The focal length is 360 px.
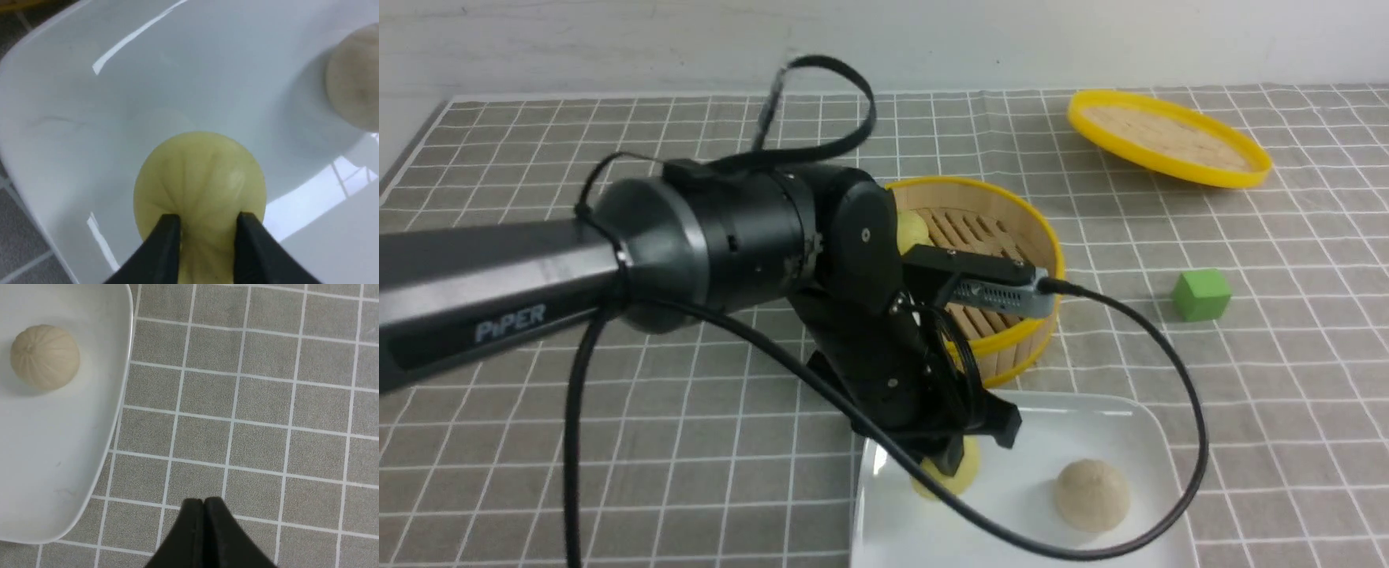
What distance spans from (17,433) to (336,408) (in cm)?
27.4

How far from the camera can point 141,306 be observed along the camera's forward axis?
327 millimetres

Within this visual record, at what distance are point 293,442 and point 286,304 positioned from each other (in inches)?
4.86

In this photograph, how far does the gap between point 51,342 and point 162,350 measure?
3.63 inches

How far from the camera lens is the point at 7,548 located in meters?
0.304

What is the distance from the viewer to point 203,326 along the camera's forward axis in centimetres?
32.3

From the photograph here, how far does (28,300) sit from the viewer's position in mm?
321

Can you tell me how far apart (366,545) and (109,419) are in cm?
23.7

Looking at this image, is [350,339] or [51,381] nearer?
[51,381]

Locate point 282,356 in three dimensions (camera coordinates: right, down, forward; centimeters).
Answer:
(8.2, -6.1, 31.6)

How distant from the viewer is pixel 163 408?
0.314 meters

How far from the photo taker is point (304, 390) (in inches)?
12.28

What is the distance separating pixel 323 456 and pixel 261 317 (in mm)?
133

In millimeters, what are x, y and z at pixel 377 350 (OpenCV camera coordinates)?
(163, -66, 314)

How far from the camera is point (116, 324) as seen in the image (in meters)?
0.311

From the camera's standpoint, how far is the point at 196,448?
0.309 meters

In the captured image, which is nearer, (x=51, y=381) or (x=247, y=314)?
(x=51, y=381)

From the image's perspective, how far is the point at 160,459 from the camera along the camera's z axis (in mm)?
309

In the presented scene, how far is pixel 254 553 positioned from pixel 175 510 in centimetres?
22.7

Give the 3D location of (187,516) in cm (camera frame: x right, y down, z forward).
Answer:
(0.0, 2.5, 10.0)
